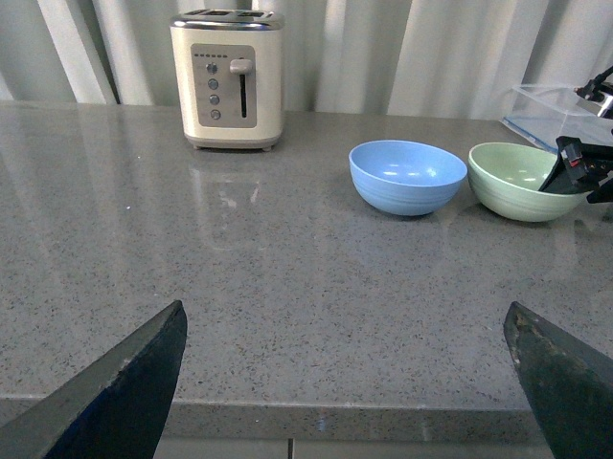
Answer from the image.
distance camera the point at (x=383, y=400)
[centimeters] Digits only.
24.0
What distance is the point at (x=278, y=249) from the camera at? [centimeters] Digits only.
37.8
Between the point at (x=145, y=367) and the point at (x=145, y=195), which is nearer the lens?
point at (x=145, y=367)
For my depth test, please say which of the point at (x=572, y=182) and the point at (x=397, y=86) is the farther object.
point at (x=397, y=86)
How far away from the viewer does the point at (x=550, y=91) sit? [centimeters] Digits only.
75.1
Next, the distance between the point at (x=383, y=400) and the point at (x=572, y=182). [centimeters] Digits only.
31.6
